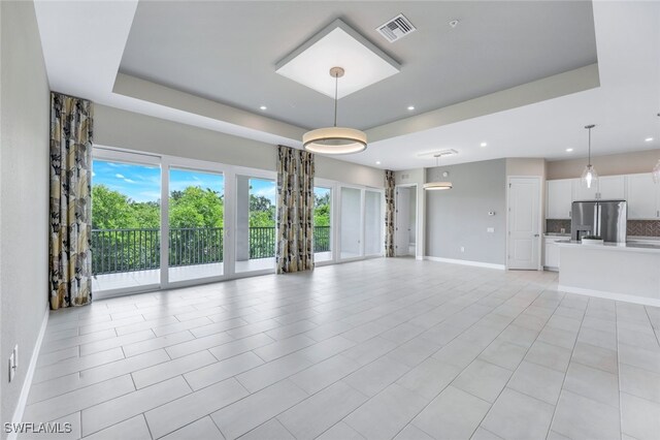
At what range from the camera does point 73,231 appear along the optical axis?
3.81 m

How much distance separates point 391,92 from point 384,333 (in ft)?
11.5

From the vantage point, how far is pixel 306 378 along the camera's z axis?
2.22 metres

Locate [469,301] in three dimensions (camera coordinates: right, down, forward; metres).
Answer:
(2.24, 1.30, 4.35)

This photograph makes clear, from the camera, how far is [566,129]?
4.95m

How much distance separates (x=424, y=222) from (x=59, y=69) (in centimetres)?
863

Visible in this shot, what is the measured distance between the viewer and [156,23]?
278 cm

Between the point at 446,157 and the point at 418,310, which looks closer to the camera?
the point at 418,310

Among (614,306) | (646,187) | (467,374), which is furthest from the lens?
(646,187)

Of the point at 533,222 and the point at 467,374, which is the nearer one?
the point at 467,374

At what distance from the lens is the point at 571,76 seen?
140 inches

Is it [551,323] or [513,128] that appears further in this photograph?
[513,128]

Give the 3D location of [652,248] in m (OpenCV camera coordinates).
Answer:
(4.96, 0.44, 4.17)

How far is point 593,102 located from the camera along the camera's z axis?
3.83 meters

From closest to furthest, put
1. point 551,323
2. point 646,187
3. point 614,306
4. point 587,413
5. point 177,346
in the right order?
point 587,413, point 177,346, point 551,323, point 614,306, point 646,187

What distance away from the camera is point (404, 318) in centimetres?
355

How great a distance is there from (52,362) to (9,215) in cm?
155

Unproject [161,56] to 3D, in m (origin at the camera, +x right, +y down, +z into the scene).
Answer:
(-2.09, -2.03, 3.36)

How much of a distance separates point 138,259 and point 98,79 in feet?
11.3

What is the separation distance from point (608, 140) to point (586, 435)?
6.37m

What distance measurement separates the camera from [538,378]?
89.0 inches

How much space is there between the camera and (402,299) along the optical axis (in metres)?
4.42

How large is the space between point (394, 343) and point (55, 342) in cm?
347
